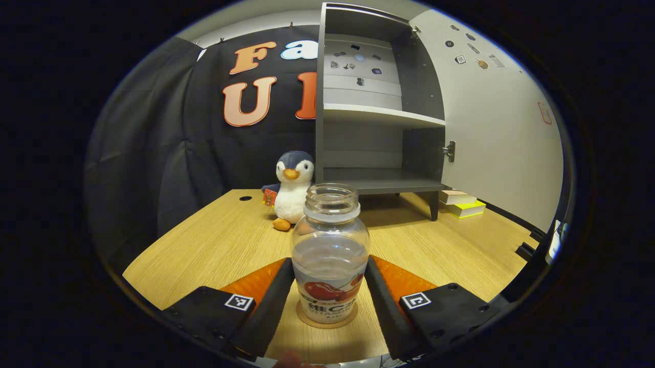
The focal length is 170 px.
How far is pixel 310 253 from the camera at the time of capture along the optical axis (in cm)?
11.1

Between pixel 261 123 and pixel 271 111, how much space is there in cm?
8.6

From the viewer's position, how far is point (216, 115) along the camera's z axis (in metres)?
0.682

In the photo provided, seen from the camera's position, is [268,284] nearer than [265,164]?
Yes

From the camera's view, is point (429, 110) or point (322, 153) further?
point (429, 110)

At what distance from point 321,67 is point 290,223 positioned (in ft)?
1.521

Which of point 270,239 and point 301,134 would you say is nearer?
point 270,239

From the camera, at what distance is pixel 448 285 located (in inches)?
2.57

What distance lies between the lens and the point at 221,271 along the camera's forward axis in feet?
0.780

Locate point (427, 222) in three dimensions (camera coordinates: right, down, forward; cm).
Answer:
(30.0, 12.6, 44.1)

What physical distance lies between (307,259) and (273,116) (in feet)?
2.634

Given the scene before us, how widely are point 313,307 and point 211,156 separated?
99.6 centimetres

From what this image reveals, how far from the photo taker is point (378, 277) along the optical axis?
0.104 m

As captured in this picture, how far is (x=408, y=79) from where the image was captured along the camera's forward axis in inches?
19.14

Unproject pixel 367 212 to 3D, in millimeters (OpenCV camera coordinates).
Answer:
(123, 97, 531)

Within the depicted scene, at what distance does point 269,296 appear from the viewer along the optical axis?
79 millimetres

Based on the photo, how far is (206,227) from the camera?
1.279 ft
